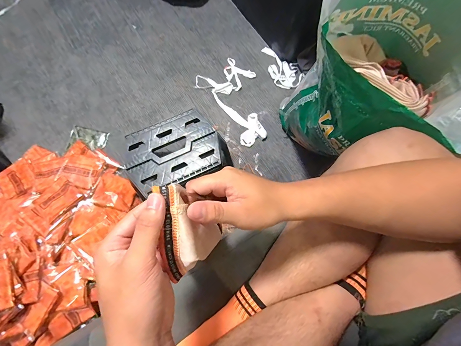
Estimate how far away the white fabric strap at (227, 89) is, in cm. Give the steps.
Opposite edges: (197, 75), (253, 144)
Actual size ≈ 37.0 cm
Apparent size = √((253 − 197)² + (144 − 75)²) = 89 px
Focal length ≈ 230 px
Distance from the camera = focal length × actual size / apparent size = 230 × 37.0 / 89 = 95.6 cm
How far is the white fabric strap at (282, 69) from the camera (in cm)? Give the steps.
Opposite edges: (261, 49), (303, 77)
Actual size ≈ 21.9 cm
Apparent size = √((303 − 261)² + (77 − 49)²) = 50 px
Distance from the camera = focal length × actual size / apparent size = 230 × 21.9 / 50 = 100.7 cm
